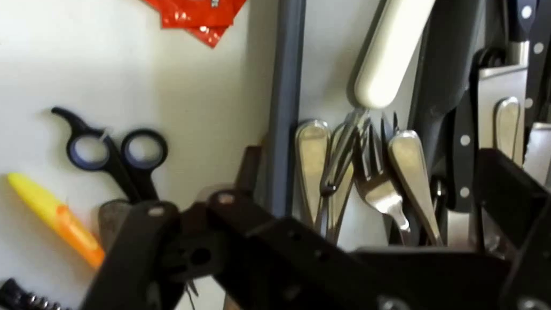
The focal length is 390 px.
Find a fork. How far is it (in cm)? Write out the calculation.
Position in the image: (375, 185)
Edges: (359, 194), (396, 179)
Size in the image = √((396 − 359)² + (194 − 179)²) = 40 px
Real size ≈ 2.8 cm
Distance = focal length × real size / size in the image = 390 × 2.8 / 40 = 27.3 cm
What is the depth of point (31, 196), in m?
0.252
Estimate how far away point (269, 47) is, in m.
0.254
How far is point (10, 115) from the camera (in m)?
0.241
